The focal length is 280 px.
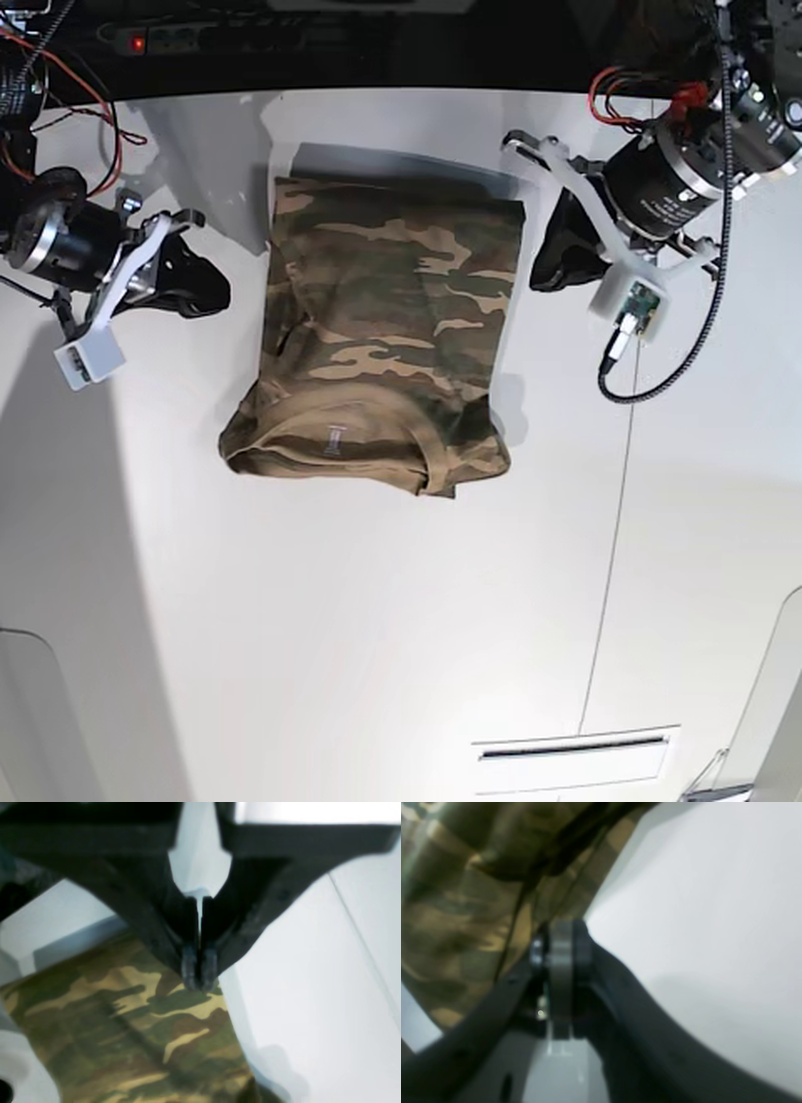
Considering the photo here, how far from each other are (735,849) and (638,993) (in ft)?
0.323

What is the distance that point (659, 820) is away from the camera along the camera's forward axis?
15.5 cm

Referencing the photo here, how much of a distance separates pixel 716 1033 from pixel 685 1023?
0.013 meters

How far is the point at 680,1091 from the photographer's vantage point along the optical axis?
5.2cm

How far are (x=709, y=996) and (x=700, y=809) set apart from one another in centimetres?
9.2

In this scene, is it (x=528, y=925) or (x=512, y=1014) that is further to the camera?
(x=528, y=925)

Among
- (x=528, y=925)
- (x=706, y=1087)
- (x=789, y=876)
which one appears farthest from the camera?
(x=528, y=925)

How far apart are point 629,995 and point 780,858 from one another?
0.102 m

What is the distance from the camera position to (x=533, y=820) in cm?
15.1

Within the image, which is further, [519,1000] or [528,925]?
[528,925]

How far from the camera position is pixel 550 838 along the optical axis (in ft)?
0.533

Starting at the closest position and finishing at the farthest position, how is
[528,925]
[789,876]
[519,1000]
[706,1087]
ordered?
[706,1087], [519,1000], [789,876], [528,925]

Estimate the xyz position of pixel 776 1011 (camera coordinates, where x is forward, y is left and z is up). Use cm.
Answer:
(12.5, -7.2, -2.5)

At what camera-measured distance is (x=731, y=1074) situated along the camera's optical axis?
0.184ft

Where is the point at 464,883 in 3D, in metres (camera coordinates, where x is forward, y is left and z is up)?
(0.168, 0.087, 0.043)

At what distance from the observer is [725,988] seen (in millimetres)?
134

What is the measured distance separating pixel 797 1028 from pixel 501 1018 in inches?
4.64

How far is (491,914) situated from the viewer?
174 millimetres

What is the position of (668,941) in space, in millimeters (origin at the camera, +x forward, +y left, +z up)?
(146, -33, 5)

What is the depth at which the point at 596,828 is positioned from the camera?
165 millimetres

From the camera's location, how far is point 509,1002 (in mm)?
73

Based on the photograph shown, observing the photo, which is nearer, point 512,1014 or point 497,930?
point 512,1014
